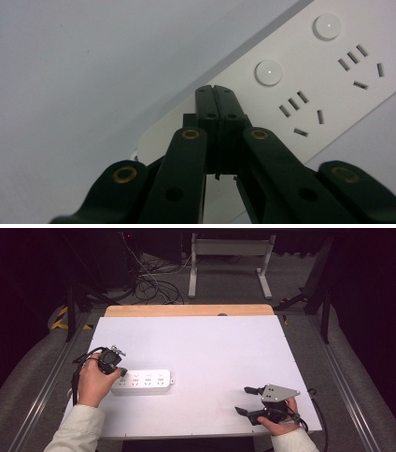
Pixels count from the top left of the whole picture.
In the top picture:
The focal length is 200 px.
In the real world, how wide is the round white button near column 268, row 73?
1.4 cm
